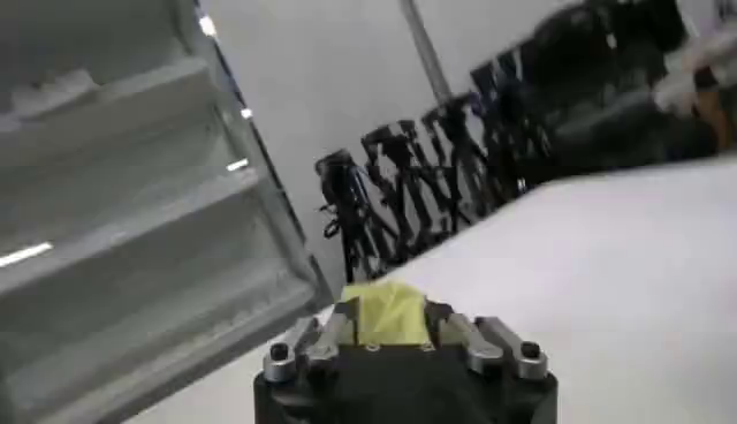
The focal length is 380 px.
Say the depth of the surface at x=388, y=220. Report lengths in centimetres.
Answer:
142.0cm
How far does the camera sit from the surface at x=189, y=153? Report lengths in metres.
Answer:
1.355m
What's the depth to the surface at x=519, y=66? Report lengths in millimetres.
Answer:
1698mm
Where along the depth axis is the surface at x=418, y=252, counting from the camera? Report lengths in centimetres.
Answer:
137.1cm
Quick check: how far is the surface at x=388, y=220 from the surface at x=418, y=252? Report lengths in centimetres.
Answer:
16.4cm
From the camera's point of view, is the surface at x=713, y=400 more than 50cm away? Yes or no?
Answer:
no
